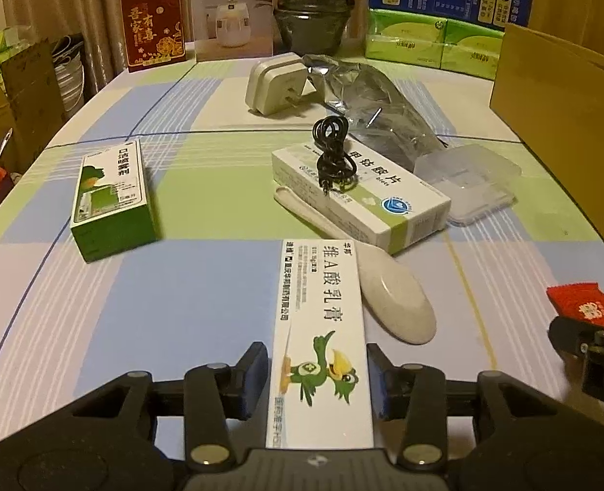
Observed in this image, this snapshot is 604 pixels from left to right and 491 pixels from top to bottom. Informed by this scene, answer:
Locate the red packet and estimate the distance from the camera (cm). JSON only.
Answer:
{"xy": [584, 306], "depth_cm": 16.4}

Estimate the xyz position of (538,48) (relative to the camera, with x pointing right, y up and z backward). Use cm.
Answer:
(24.7, 21.4, -28.5)

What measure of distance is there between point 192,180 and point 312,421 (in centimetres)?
22.2

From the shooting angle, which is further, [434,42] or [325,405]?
[434,42]

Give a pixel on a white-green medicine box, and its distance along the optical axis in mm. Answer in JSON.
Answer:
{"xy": [373, 196], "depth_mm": 221}

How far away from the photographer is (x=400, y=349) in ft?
0.555

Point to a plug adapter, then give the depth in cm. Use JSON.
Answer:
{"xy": [275, 82], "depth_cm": 33.6}

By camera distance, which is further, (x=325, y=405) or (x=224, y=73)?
(x=224, y=73)

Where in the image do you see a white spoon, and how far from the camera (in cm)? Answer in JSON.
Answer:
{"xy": [397, 299], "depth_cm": 17.4}

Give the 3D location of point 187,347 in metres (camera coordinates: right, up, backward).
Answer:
(-0.057, -0.050, -0.170)

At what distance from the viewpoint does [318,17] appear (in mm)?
478

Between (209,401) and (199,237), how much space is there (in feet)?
0.539

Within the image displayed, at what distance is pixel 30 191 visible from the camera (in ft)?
0.934

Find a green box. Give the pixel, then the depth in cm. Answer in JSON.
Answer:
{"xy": [113, 201], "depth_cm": 21.2}

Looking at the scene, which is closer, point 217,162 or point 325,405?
point 325,405

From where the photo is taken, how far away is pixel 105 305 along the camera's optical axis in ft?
0.618

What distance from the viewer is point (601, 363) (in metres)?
0.101

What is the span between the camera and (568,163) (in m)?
0.273

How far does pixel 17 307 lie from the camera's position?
183 millimetres

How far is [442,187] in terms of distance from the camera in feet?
0.878

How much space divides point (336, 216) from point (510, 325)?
0.402 feet

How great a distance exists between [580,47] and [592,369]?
1.553ft

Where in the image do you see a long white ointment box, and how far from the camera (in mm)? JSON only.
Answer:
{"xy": [319, 313], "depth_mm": 151}
